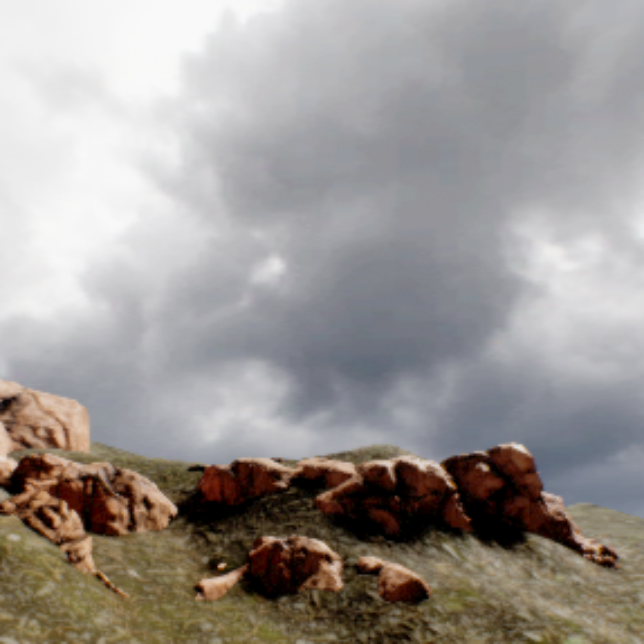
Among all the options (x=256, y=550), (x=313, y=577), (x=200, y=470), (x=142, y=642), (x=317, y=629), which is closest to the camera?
(x=142, y=642)

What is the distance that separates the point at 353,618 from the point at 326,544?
27.3 feet

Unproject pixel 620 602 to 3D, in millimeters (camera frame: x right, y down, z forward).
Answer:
(20620, 20025, 49932)

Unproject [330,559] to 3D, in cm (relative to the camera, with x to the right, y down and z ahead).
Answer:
(50, 1625, 4644)

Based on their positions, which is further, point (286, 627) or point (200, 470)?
point (200, 470)

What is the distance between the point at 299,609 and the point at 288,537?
6.57m

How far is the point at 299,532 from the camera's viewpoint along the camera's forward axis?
167ft

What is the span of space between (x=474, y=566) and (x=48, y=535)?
2916 cm

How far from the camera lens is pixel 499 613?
42679 mm

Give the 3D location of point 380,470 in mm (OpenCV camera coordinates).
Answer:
(4291, 11843, 54509)

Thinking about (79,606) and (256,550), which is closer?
(79,606)

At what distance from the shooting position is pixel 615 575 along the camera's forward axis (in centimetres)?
5519

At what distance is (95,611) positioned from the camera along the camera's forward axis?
37.0m

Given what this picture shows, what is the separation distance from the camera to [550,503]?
207 ft

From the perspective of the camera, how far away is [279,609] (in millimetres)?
42084

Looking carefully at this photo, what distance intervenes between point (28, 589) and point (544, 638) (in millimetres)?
29585

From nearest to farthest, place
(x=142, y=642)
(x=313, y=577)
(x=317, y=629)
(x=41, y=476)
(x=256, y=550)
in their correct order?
(x=142, y=642)
(x=317, y=629)
(x=313, y=577)
(x=256, y=550)
(x=41, y=476)

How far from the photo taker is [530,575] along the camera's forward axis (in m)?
51.9

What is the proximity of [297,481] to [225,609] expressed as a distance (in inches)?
693

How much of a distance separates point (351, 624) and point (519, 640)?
961cm

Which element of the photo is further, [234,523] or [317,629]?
[234,523]

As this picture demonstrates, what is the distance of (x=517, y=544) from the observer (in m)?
55.6

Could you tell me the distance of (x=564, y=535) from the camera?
60570 mm
